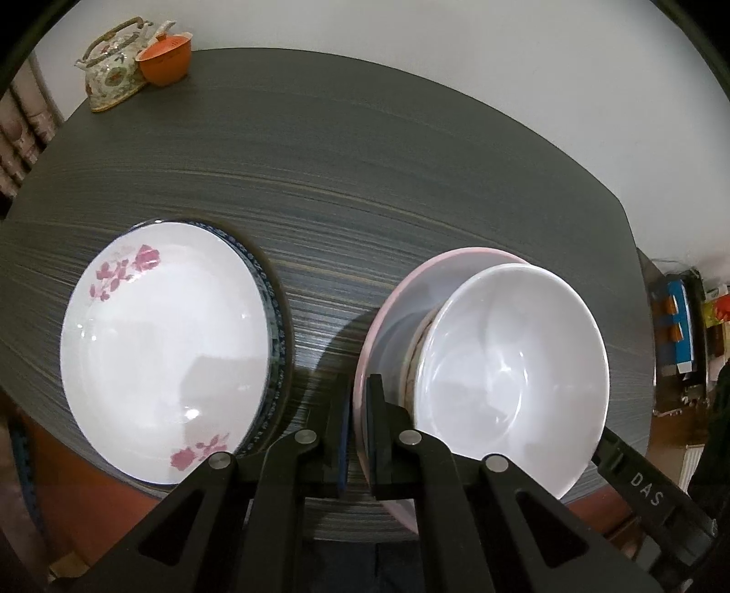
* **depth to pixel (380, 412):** 9.0 centimeters
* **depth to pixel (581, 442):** 10.3 centimeters
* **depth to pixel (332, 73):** 29.1 centimeters
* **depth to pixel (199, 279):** 16.9 centimeters
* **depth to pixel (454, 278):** 13.8 centimeters
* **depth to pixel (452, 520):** 4.4 centimeters
